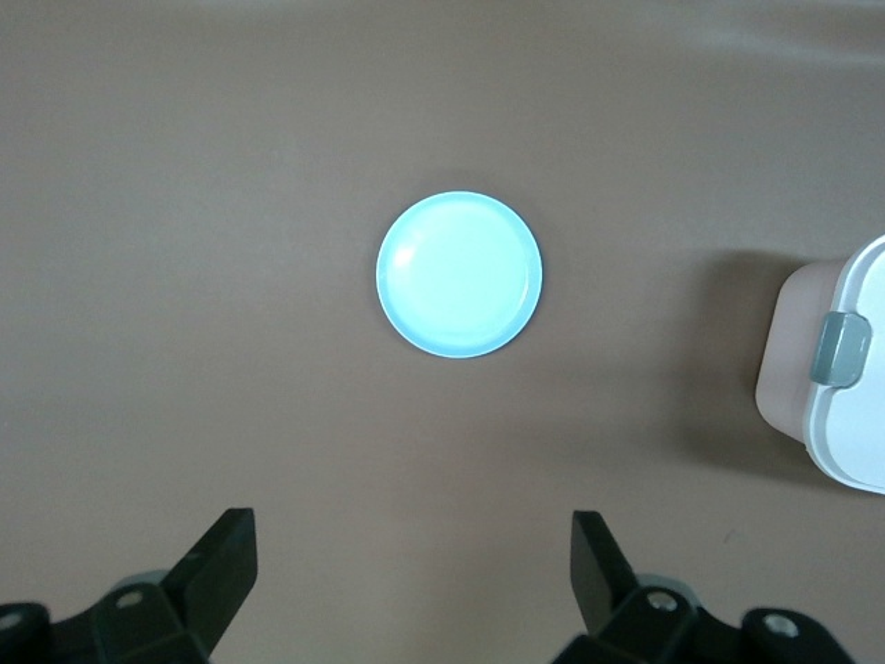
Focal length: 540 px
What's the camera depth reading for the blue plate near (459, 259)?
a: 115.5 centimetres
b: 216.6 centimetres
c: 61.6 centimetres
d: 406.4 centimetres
c: 61.6 centimetres
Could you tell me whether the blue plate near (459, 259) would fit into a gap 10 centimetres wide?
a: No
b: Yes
a: No
